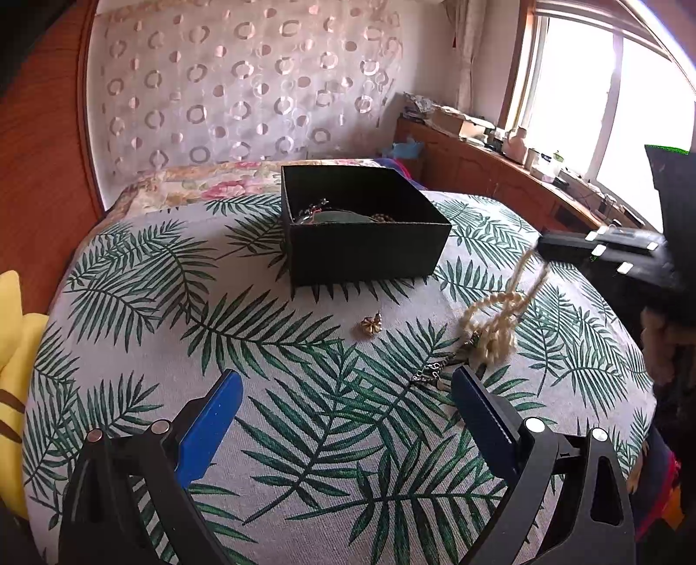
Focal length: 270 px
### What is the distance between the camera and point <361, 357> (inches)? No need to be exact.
7 inches.

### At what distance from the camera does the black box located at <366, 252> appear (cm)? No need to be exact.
20 centimetres.

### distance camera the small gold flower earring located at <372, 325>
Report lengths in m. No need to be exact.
0.18 metres.

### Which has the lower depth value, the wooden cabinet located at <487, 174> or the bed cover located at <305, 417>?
The bed cover.

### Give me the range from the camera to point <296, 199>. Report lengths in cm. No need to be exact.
27 centimetres.

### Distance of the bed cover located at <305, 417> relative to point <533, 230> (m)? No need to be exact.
0.46 metres.

